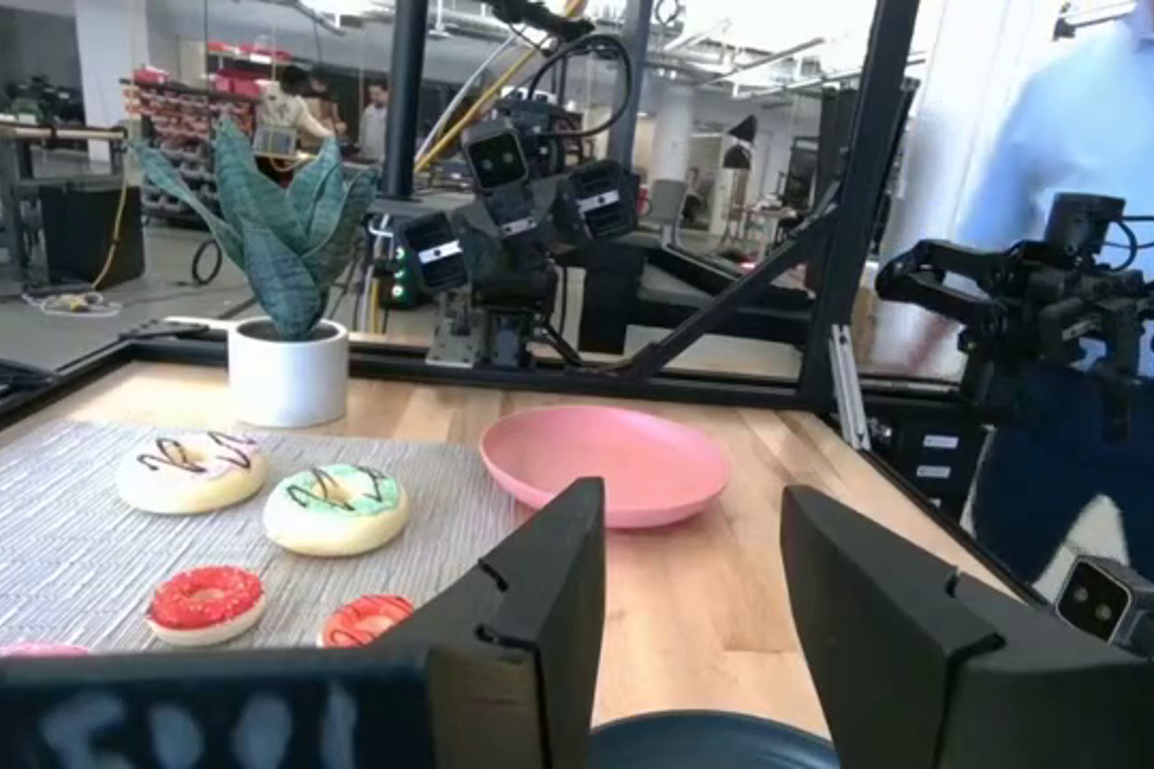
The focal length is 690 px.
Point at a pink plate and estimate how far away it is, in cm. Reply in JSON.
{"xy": [552, 447], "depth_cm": 57.8}
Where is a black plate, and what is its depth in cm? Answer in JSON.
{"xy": [693, 738], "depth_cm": 30.0}
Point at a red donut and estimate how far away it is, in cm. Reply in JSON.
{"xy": [210, 601], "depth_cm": 32.8}
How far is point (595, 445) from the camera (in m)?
0.599
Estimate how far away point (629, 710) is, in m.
0.324
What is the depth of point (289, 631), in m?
0.338
